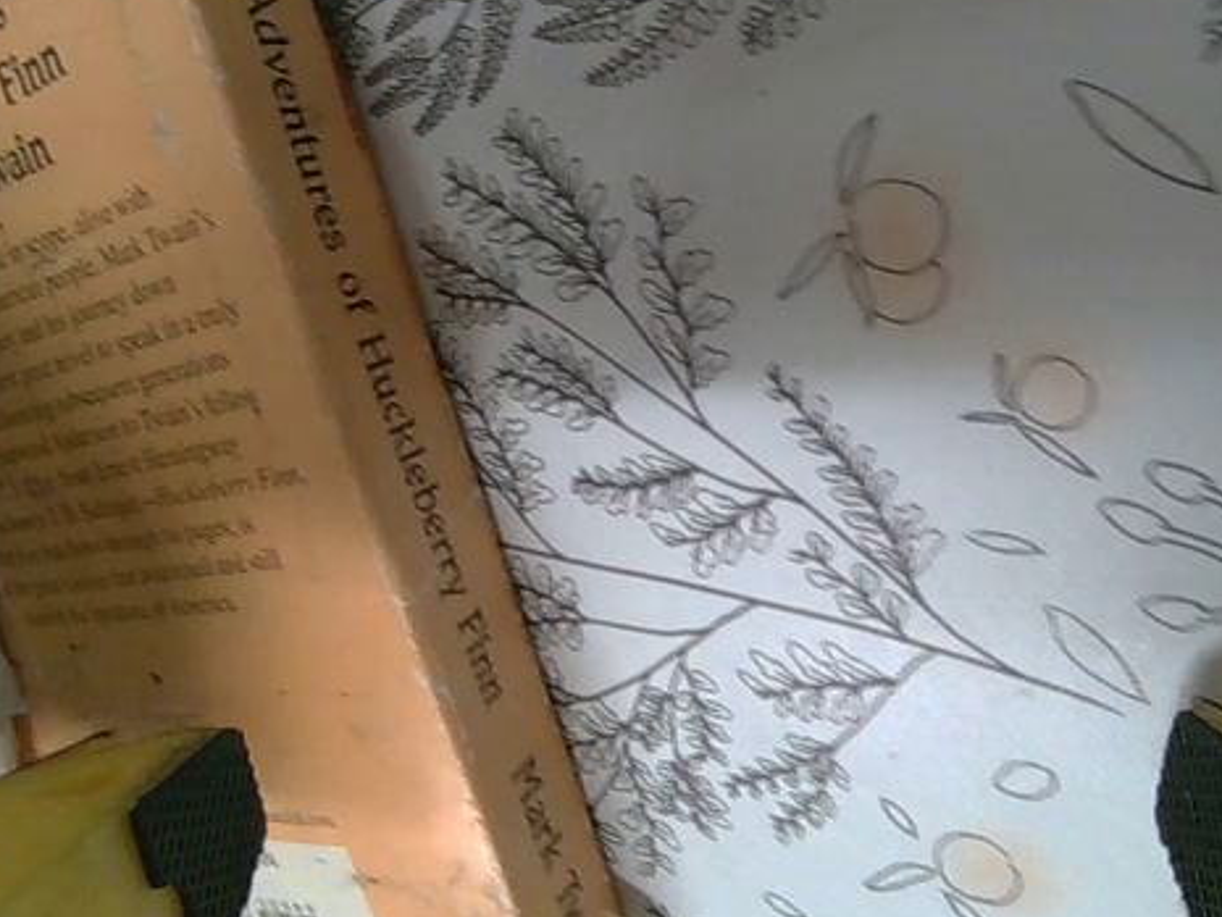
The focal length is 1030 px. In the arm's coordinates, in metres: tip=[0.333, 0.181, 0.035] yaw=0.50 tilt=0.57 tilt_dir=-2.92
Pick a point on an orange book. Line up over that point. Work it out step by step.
Orange book: at (130, 295)
Spot straight below the gripper: (815, 653)
Error right in the image ≈ -0.079 m
Error up in the image ≈ 0.037 m
Image right, in the arm's axes = (cos(yaw), sin(yaw)) = (cos(0.50), sin(0.50)) = (0.878, 0.479)
Image up, in the arm's axes = (-sin(yaw), cos(yaw)) = (-0.479, 0.878)
Move = error right × image right + error up × image up = -0.079 × (0.878, 0.479) + 0.037 × (-0.479, 0.878) = (-0.087, -0.005) m
New position = tip + move = (0.333, 0.181) + (-0.087, -0.005) = (0.246, 0.176) m
Distance to move = √((-0.087)² + (-0.005)²) = 0.087 m
Already lined up (within 0.02 m)? 0.087 ≥ 0.02, so no
